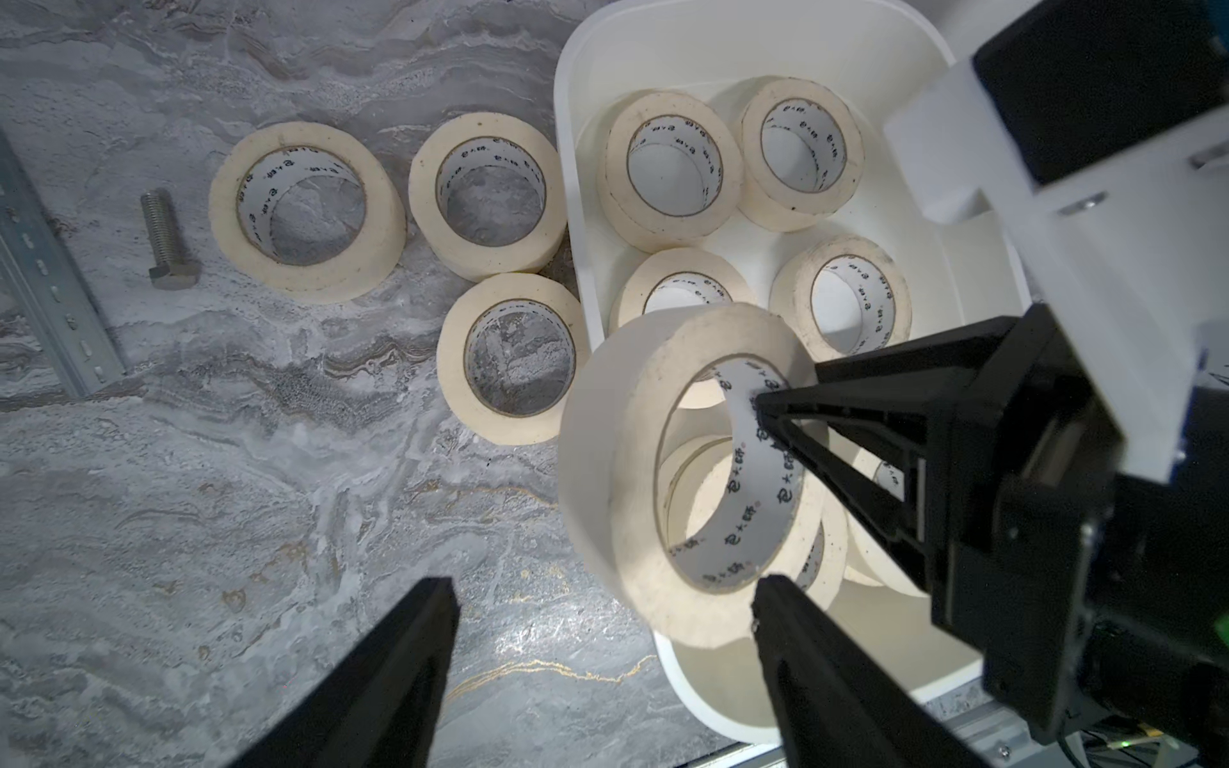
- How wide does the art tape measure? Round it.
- 0.11 metres
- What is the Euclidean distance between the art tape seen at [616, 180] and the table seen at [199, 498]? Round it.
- 0.36 metres
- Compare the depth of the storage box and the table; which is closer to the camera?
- the table
